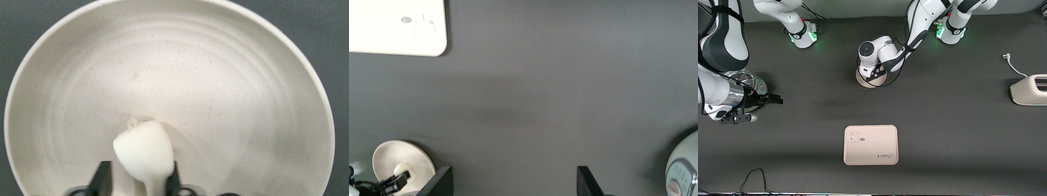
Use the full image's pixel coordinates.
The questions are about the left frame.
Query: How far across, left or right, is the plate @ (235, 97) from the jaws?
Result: right by 2.5 in
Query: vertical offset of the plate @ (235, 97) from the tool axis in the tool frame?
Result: up by 2.3 in
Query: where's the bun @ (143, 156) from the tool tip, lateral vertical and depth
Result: right by 0.2 in, then up by 1.1 in, then back by 0.8 in
